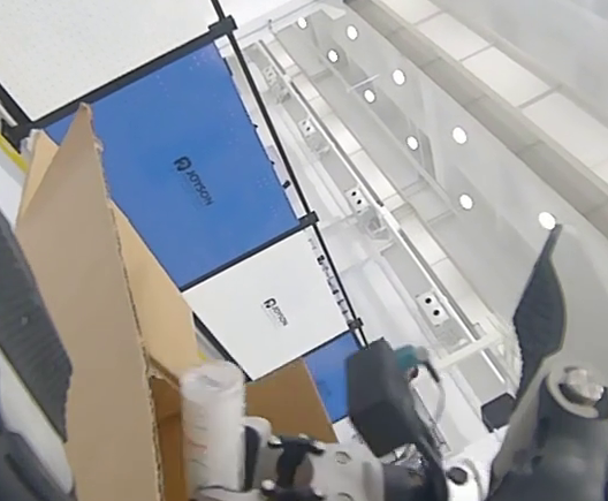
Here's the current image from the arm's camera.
Please tell me the depth of point (446, 255) as seen from the camera. Report lengths in meters.
Roughly 7.55 m.

How much distance separates the camera from point (159, 153) in meters?
Roughly 2.82 m.

What depth does the camera see point (448, 200) at in meters?
Roughly 7.81 m.

If I'm looking through this camera, how far away is point (219, 323) in meters?
Roughly 3.96 m.

